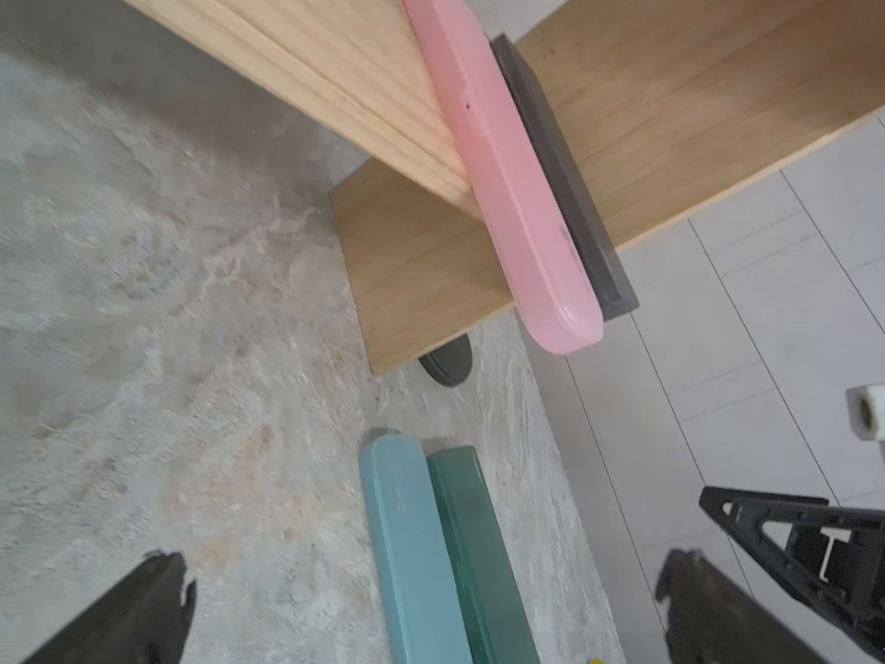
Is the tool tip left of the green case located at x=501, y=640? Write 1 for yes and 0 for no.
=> 1
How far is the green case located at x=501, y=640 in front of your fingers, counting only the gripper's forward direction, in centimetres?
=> Roughly 19.4 cm ahead of the tips.
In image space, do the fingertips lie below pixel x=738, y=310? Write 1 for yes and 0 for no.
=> 1.
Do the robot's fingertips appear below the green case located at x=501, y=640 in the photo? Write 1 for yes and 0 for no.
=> 0.
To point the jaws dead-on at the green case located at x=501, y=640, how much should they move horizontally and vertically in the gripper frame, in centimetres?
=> Move 6.3 cm to the right and 35.9 cm down.
